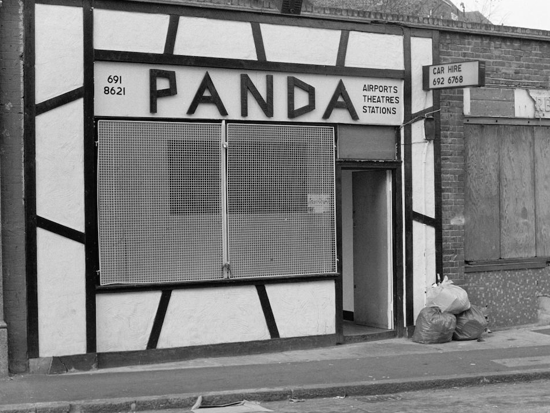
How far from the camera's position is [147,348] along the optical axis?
987 cm

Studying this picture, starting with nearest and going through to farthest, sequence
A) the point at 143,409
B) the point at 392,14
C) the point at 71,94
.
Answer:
the point at 143,409 → the point at 71,94 → the point at 392,14

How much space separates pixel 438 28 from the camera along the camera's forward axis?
11.7 m

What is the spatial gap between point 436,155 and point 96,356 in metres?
5.25

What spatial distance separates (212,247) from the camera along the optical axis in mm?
10335

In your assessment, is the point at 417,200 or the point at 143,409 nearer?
the point at 143,409

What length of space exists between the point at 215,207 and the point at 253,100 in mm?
1390

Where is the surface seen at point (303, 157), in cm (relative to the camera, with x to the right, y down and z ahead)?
(37, -63, 1086)

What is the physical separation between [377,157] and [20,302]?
4.87 meters

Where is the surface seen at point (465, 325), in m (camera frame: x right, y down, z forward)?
(2.54, 1.59, 11.32)

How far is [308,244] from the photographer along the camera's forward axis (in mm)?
10916

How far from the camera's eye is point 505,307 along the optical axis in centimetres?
1220

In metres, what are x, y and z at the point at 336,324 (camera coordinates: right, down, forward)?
(0.79, 1.52, 10.97)

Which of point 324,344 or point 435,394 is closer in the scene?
point 435,394

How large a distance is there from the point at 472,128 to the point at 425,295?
8.19 ft

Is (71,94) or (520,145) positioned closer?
(71,94)

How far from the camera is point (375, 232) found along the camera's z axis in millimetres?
11778

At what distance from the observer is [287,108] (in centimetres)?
1069

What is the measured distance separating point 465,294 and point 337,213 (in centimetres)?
205

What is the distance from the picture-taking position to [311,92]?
10.8 m

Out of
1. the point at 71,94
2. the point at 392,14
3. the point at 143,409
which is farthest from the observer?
the point at 392,14

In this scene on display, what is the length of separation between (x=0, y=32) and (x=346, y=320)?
20.6 feet

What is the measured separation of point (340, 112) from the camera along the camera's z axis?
11.0m
